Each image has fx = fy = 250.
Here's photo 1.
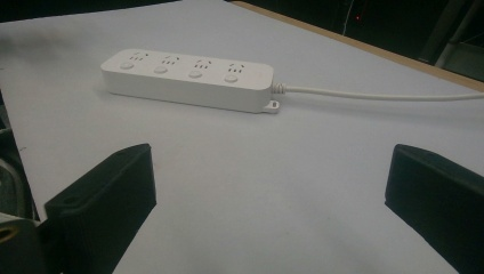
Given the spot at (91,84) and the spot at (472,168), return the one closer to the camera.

the spot at (472,168)

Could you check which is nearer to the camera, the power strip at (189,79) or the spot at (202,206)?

the spot at (202,206)

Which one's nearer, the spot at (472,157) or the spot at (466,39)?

the spot at (472,157)

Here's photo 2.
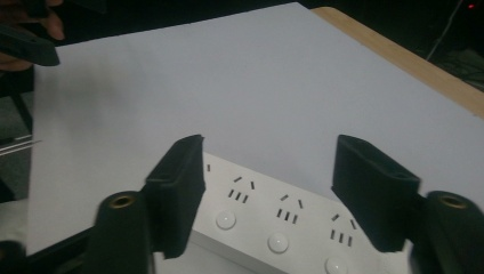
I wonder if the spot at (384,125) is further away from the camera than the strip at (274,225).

yes

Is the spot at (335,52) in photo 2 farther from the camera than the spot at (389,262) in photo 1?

yes

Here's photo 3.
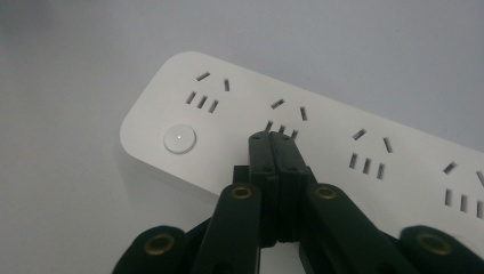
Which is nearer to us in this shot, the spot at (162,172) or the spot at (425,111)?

the spot at (162,172)

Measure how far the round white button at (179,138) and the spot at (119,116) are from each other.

2.6 inches

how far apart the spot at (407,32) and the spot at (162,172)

8.2 inches

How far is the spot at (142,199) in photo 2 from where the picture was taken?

2.6 inches

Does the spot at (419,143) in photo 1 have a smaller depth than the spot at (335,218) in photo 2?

no

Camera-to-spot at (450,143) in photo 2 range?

11.7 inches

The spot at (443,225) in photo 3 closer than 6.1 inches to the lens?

yes

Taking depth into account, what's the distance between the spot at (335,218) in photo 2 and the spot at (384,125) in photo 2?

6.9 inches

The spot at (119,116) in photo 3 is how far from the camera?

6.3 inches

